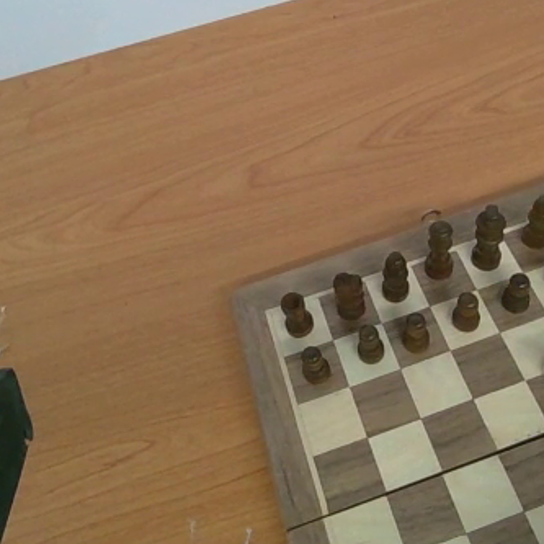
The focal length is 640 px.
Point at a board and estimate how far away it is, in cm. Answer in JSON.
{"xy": [361, 436], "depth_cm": 34.0}
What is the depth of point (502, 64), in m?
0.526
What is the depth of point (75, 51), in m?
0.596
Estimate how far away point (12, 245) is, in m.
0.479
